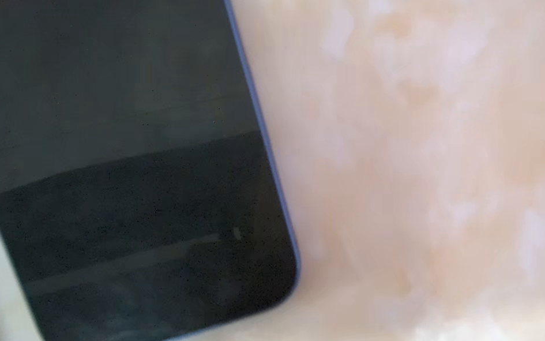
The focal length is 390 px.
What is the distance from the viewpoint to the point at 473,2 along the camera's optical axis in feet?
0.342

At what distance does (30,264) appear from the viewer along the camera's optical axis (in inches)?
4.29

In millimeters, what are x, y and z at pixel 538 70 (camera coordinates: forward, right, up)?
(104, 79, 28)

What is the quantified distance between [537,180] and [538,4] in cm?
4.8

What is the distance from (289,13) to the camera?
108 mm

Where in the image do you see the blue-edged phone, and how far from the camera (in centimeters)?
(83,113), 10.4 centimeters

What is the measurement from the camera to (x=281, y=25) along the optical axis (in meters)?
0.108

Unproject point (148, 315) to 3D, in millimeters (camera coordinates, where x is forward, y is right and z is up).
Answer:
(109, -32, -37)

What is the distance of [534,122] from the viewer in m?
0.105

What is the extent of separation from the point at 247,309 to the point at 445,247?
0.061 m

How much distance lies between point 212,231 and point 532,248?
9.6cm

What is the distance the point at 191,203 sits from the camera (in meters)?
0.105

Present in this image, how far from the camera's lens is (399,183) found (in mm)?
109

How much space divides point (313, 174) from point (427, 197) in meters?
0.034

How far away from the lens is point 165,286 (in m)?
0.108
